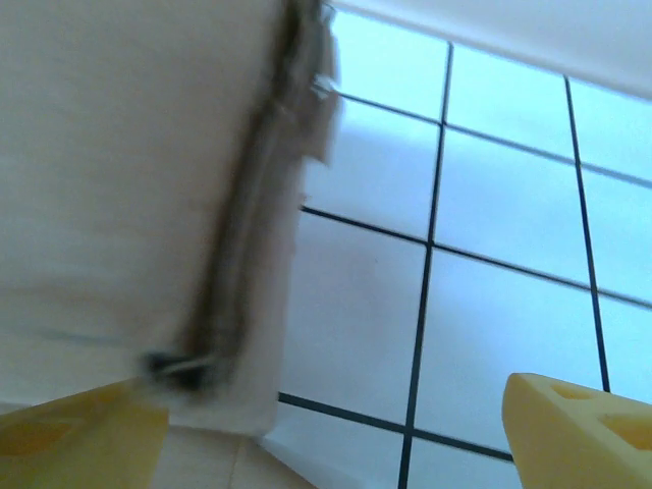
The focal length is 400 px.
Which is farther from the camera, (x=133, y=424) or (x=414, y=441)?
(x=414, y=441)

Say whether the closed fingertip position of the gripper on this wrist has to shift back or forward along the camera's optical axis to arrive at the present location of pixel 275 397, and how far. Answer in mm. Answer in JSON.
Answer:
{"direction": "forward", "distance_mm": 83}

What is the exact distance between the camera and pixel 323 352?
18.9 centimetres

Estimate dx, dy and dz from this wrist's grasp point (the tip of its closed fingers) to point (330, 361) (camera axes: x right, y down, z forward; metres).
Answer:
(0.000, 0.018, 0.095)

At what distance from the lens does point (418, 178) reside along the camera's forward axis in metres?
0.250

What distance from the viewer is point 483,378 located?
0.195 meters

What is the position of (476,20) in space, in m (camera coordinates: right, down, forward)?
(0.127, -0.193, 0.337)

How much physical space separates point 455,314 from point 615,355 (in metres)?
0.090

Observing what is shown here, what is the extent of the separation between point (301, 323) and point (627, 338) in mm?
179

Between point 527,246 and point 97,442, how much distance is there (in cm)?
23.5

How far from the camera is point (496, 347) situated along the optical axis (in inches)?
8.02

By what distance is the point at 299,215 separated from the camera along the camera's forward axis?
0.224 metres

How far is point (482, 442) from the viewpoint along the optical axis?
0.592 feet

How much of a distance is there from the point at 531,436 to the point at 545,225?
199mm

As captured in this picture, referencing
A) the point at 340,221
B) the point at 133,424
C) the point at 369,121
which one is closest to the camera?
the point at 133,424

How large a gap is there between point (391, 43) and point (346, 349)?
9.66 inches

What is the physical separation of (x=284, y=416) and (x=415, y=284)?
3.68 inches

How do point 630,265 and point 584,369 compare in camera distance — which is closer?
point 584,369

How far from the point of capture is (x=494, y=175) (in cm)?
26.2

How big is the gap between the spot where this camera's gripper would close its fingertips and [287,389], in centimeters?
9.2

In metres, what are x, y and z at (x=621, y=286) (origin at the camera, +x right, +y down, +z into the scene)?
(0.174, 0.022, 0.235)

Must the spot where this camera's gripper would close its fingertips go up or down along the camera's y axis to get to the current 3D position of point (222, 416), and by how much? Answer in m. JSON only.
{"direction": "down", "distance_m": 0.036}

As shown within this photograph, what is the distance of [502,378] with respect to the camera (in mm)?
197

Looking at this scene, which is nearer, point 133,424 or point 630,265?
point 133,424

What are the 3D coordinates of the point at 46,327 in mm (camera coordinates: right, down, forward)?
(-122, 34, 174)

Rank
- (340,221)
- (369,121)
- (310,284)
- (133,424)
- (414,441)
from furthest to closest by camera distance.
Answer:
1. (369,121)
2. (340,221)
3. (310,284)
4. (414,441)
5. (133,424)

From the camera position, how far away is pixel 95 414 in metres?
0.072
